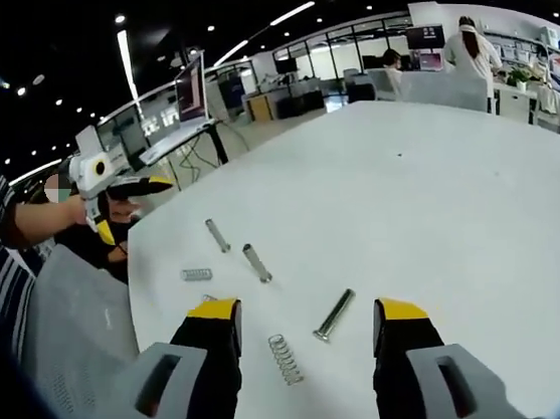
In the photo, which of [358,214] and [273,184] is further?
[273,184]

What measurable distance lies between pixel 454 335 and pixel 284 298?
18.5 cm

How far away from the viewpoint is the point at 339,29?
376.7 centimetres

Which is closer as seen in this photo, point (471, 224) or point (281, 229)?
point (471, 224)

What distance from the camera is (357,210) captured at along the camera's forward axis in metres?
0.305

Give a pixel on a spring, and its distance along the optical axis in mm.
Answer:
[286, 359], 164 mm

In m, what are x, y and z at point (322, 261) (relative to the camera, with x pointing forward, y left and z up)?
(0.250, -0.051, -0.064)

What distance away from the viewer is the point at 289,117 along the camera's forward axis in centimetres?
493.7

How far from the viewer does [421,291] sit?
0.168 meters

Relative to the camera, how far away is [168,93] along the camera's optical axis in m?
4.238

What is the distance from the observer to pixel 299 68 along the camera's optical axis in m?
4.787

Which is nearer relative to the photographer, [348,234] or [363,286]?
[363,286]

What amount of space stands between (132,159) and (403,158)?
556.5 centimetres

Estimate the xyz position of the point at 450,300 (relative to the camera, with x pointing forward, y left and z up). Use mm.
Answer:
(145, -166, -92)

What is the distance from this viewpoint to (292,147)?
63.2 cm

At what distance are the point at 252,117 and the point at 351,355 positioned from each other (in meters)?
5.502

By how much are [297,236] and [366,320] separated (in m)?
0.157

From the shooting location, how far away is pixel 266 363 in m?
0.165
